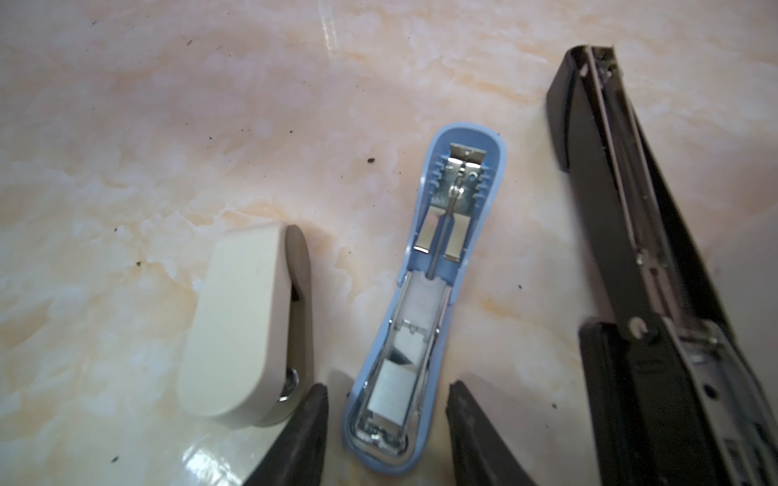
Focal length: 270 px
The side offset from the fingertips to the rounded cream plastic stapler located at x=247, y=363 works out to three centimetres left.
The distance separating the long black metal stapler located at x=682, y=416 from the fingertips is eight centimetres.
To line up on the rounded cream plastic stapler located at x=247, y=363, the camera view shows the gripper should go up.
Along the camera's viewing axis, the blue stapler located at x=387, y=414 is nine centimetres out.
